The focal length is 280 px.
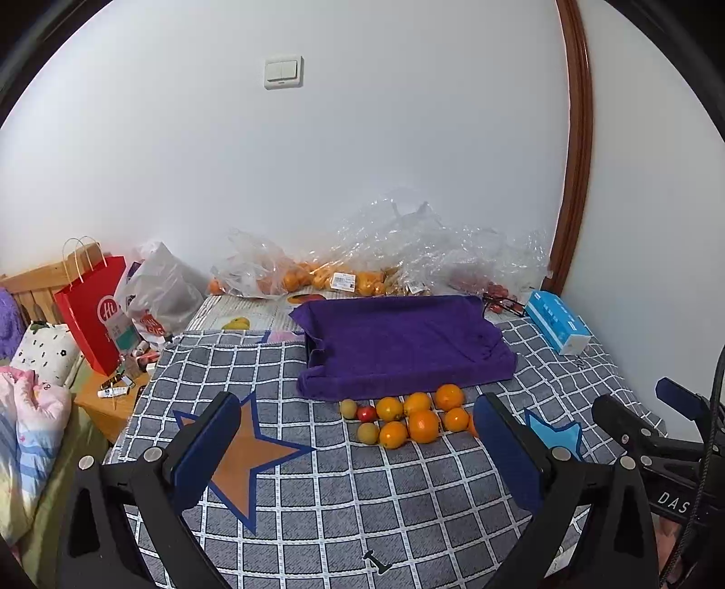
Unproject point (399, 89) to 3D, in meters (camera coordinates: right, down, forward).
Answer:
(0.095, -0.513, 0.474)

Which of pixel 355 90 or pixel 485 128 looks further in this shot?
pixel 485 128

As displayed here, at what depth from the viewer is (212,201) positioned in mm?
583

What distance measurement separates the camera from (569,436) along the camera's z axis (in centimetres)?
29.5

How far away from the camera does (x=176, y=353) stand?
1.351 feet

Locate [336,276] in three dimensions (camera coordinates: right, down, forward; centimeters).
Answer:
(-4.7, -8.7, 61.5)

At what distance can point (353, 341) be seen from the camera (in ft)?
1.565

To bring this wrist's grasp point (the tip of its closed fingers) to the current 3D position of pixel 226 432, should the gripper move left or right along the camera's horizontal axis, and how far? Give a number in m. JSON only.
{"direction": "left", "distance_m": 0.049}

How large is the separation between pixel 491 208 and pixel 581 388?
493 mm

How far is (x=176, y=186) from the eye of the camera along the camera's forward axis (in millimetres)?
546

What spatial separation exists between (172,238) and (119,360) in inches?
14.34

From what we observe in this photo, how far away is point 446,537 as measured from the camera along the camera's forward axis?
0.683 feet

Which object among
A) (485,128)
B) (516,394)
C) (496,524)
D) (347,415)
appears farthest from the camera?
(485,128)

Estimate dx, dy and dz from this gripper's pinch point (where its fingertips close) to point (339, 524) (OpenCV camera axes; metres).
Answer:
(-0.019, 0.177, 0.094)

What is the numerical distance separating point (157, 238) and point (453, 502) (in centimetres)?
87.2

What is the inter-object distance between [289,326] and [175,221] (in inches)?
18.02

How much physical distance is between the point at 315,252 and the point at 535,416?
1.874 feet

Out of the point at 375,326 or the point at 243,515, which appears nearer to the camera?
the point at 243,515

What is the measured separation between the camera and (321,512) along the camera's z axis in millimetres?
235

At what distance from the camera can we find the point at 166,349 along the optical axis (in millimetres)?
412

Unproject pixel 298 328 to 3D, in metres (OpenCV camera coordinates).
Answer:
(-0.109, 0.024, 0.507)

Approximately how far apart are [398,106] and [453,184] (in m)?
0.233

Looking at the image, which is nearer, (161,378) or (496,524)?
(496,524)

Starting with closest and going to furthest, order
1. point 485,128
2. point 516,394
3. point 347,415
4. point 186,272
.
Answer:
point 347,415 → point 516,394 → point 485,128 → point 186,272

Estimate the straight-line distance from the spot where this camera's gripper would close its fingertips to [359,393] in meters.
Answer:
0.244

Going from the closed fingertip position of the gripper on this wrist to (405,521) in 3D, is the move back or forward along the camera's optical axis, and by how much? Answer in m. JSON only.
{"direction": "forward", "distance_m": 0.097}

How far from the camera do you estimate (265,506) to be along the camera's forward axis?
9.12 inches
